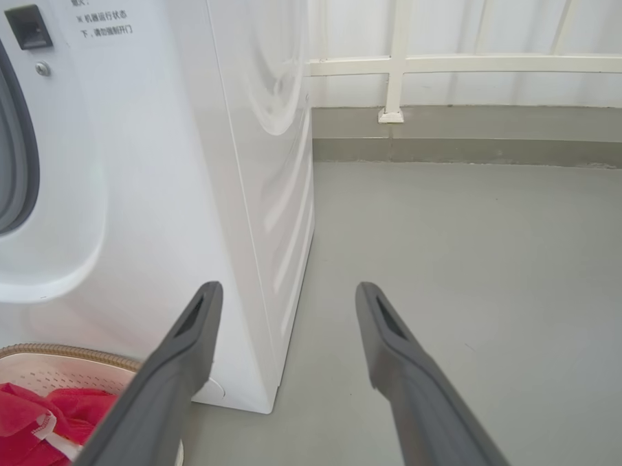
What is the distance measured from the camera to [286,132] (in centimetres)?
46.0

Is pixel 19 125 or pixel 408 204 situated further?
pixel 408 204

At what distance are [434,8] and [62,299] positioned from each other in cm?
121.4

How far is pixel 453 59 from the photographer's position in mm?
1038

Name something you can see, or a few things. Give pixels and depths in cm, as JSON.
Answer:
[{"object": "white railing", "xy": [457, 62], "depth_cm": 104.4}, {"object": "basket", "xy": [45, 350], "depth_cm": 39.6}, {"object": "white washer", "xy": [169, 182], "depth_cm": 22.5}]

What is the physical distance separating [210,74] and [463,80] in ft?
3.954

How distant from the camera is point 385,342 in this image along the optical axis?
0.084 m

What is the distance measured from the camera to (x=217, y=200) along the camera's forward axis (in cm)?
23.8

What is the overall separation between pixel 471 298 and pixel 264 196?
19.08 inches

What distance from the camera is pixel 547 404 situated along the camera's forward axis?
49.0cm

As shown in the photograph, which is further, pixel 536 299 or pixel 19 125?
pixel 536 299

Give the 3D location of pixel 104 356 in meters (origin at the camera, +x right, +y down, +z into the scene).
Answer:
(-0.263, 0.156, 0.389)

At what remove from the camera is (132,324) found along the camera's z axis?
13.49 inches

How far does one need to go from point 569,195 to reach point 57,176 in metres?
1.091

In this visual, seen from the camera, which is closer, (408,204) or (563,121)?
(408,204)

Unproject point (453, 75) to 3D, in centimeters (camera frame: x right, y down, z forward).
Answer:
(46.5, -51.7, 119.4)

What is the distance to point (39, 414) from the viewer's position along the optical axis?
1.042 ft

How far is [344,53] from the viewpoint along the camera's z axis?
1144mm
